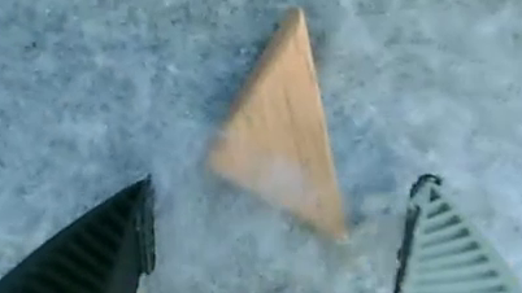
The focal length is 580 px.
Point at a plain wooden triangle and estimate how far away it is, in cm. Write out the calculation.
Pixel: (279, 135)
Edge pixels: (211, 146), (325, 123)
Size in the image = √((325 - 211)² + (146 - 123)²) = 116 px
Physical size ≈ 2.3 cm
Depth = focal length × physical size / size in the image = 580 × 2.3 / 116 = 11.5 cm
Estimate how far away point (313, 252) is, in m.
0.124
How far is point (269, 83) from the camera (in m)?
0.109
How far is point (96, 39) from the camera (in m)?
0.112
